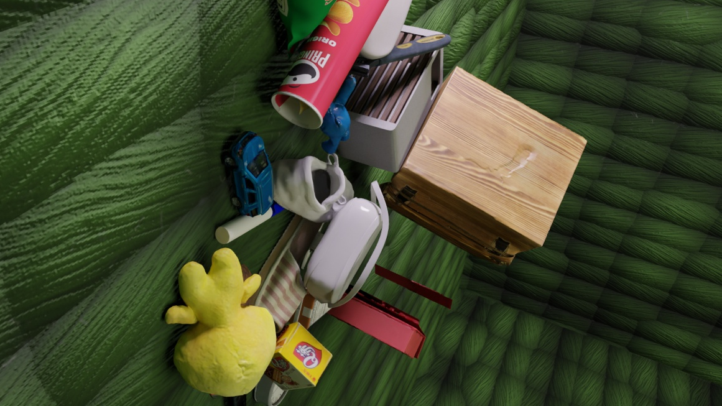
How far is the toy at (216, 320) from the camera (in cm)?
70.8
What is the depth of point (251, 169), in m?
0.692
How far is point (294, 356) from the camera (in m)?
0.888
